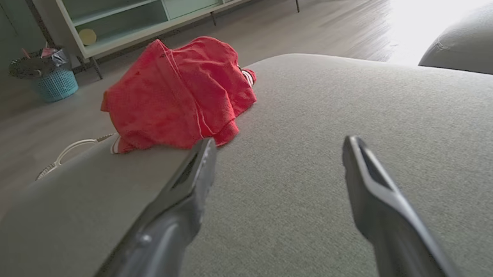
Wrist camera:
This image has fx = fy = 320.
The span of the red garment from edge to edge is 16.7 cm.
